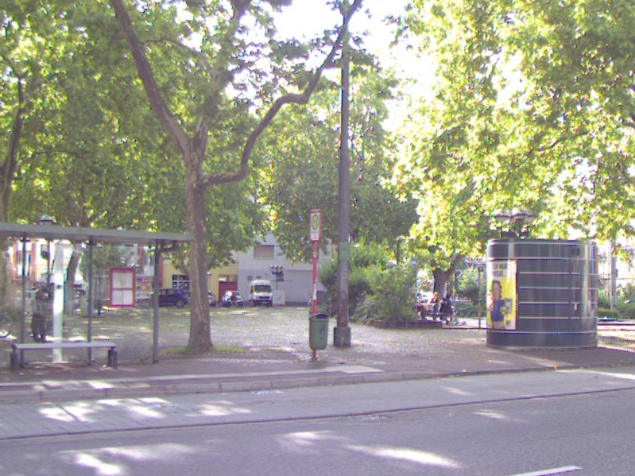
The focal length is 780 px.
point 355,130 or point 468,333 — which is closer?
point 468,333

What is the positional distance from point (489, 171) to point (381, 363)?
15646 millimetres

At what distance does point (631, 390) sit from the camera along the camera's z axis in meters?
12.7

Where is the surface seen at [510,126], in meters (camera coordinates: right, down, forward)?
(7.21, -3.97, 29.83)

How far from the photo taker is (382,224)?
223ft

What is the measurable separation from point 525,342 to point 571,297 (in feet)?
5.69

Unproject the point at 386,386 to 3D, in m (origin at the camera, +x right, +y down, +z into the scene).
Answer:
(1.14, 2.38, 12.93)

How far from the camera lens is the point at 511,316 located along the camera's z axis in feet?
66.8

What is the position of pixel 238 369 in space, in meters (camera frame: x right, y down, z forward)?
(-1.42, 2.27, 13.92)

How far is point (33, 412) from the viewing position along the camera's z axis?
960 centimetres

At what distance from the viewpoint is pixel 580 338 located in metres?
20.8

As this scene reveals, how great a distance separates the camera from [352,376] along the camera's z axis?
14.4 meters

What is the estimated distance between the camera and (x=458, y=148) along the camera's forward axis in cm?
2994

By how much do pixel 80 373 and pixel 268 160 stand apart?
6156cm

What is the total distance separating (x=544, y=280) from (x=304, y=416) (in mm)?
12143

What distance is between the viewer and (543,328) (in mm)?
20191

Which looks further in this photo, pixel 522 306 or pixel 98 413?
pixel 522 306

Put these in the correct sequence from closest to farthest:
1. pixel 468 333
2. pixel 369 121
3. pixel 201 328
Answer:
pixel 201 328
pixel 468 333
pixel 369 121

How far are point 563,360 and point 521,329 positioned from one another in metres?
2.33

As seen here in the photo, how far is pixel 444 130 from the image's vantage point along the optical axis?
24.9 meters

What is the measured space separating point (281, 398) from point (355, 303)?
69.3 ft

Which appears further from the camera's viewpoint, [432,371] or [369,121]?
[369,121]

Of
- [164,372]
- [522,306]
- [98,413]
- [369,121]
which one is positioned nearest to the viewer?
[98,413]
